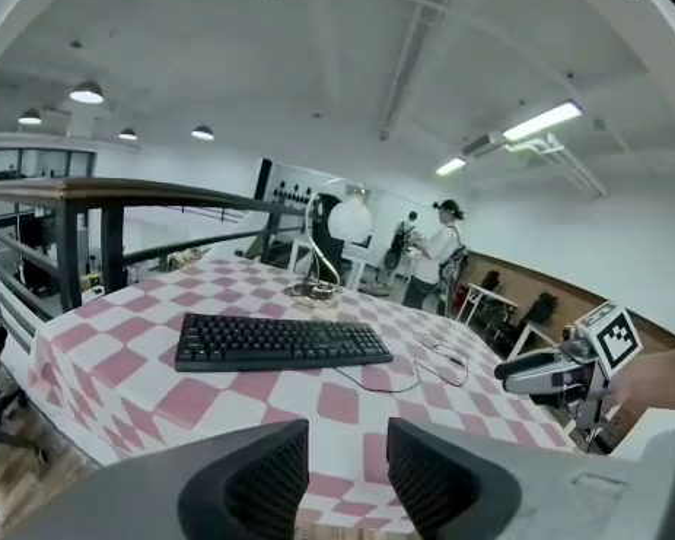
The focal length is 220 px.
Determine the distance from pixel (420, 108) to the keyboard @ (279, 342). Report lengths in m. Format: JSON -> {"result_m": 4.95}
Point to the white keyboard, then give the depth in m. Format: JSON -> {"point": null, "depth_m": null}
